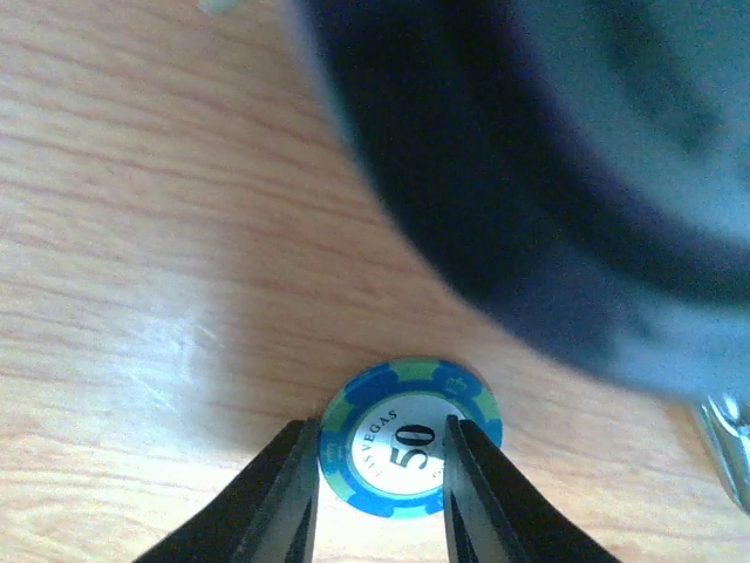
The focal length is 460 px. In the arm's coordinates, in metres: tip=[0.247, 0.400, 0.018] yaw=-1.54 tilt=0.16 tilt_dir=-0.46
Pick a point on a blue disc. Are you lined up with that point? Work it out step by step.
Blue disc: at (383, 422)
Where the gripper would land: (380, 443)
Offset right in the picture ≈ 0.000 m
Offset up in the picture ≈ 0.005 m
Picture right, in the arm's axes = (cos(yaw), sin(yaw)) = (cos(-1.54), sin(-1.54)) = (0.031, -1.000)
Picture up, in the arm's axes = (-sin(yaw), cos(yaw)) = (1.000, 0.031)
Move = offset right × picture right + offset up × picture up = 0.000 × (0.031, -1.000) + 0.005 × (1.000, 0.031) = (0.005, 0.000) m
Target = tip + move = (0.247, 0.400) + (0.005, 0.000) = (0.252, 0.400) m
Distance to move = √(0.005² + 0.000²) = 0.005 m
Lined up (within 0.02 m)? 0.005 < 0.02, so yes
